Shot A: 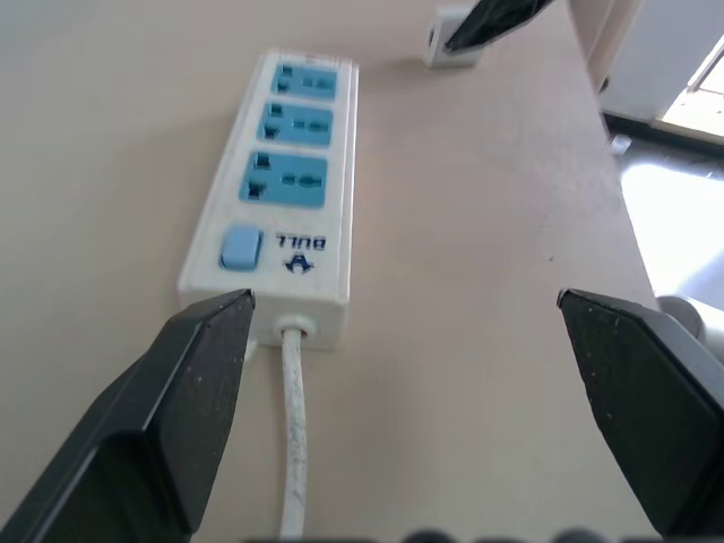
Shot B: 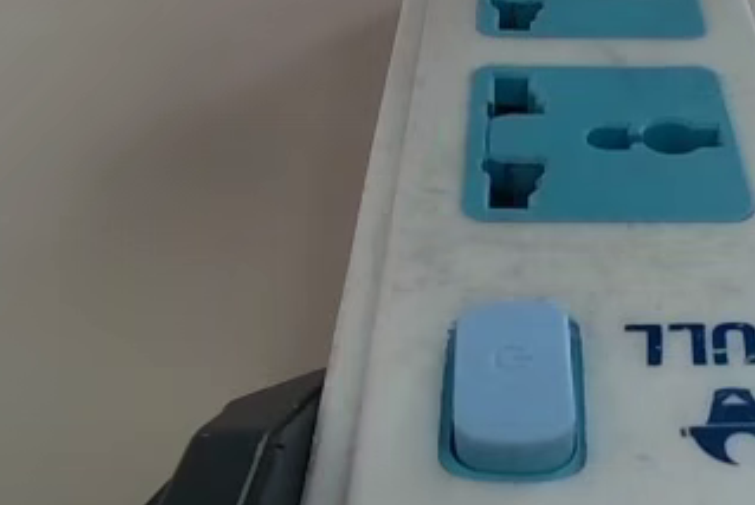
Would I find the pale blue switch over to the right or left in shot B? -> Right.
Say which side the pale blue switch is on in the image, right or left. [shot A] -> Left.
